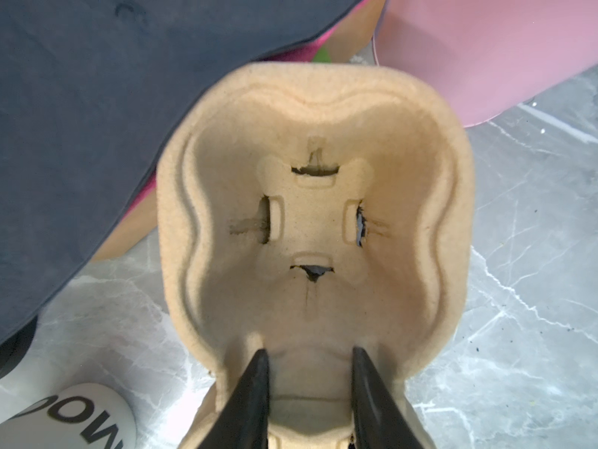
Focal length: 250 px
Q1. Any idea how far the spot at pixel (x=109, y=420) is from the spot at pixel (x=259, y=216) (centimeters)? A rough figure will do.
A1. 14 cm

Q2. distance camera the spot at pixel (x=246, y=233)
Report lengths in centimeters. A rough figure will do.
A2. 12 cm

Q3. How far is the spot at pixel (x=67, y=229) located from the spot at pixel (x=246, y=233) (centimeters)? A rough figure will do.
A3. 6 cm

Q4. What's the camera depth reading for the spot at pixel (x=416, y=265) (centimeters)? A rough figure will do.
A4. 8 cm

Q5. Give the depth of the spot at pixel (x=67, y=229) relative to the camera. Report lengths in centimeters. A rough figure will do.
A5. 9 cm

